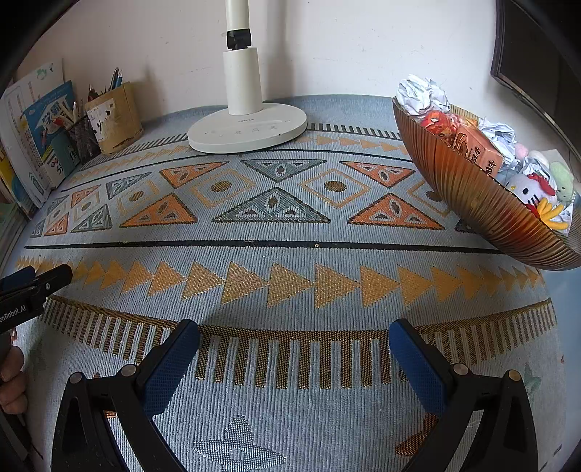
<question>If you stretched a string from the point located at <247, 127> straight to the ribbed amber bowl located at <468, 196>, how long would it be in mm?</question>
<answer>234 mm</answer>
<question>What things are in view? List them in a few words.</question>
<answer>Patterned cloth, filled bowl, white stand, pen holder, books, black gripper fingers.</answer>
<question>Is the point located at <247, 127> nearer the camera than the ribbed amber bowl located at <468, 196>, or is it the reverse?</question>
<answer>the ribbed amber bowl</answer>
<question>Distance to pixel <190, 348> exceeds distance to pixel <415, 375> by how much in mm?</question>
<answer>22 mm</answer>
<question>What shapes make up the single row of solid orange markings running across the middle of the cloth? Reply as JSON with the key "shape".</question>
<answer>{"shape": "triangles"}</answer>
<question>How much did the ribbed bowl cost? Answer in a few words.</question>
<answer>Can't tell from the photo.</answer>
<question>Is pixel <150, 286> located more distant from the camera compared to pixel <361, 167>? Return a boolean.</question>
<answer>false</answer>
